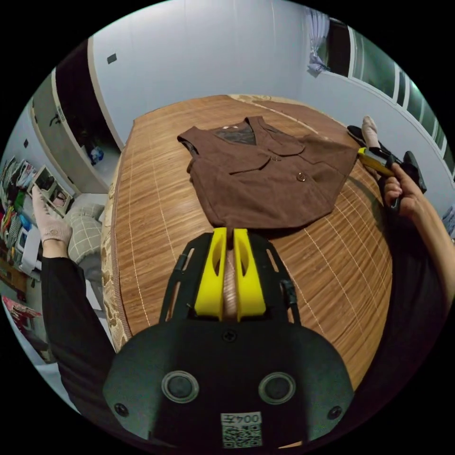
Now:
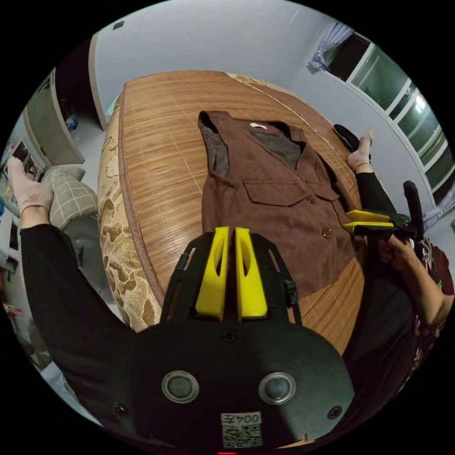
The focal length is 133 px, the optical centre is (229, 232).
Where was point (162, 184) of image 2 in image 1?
[139, 237]
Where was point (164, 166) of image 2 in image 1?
[144, 217]
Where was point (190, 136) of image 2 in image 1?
[172, 178]
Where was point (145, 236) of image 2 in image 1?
[122, 286]
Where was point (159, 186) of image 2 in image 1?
[137, 238]
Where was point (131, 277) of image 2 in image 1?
[114, 316]
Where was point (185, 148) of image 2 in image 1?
[165, 194]
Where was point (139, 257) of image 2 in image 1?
[118, 302]
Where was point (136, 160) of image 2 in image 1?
[124, 211]
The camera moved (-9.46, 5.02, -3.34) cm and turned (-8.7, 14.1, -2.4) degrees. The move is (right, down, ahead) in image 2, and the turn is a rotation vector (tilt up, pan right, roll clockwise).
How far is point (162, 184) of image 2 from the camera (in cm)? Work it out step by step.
In image 1: (139, 237)
Lens distortion: too large to triangulate
Depth: about 19.1 cm
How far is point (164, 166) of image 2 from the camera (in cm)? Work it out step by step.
In image 1: (144, 217)
Lens distortion: too large to triangulate
Depth: about 20.4 cm
